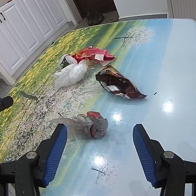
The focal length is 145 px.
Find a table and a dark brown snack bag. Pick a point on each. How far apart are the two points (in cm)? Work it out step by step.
Table: pixel (172, 58), depth ≈ 27.5 cm
Dark brown snack bag: pixel (118, 86), depth ≈ 25.1 cm
Offset in the image plane ≈ 13.7 cm
Depth offset = 27.5 - 25.1 = 2.4 cm
Distance = √(offset in the image plane² + depth offset²) = √(13.7² + 2.4²) = 13.9 cm
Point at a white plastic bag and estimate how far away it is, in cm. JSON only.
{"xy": [70, 73], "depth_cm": 32.4}
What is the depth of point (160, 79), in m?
0.251
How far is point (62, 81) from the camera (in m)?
0.336
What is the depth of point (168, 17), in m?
1.069
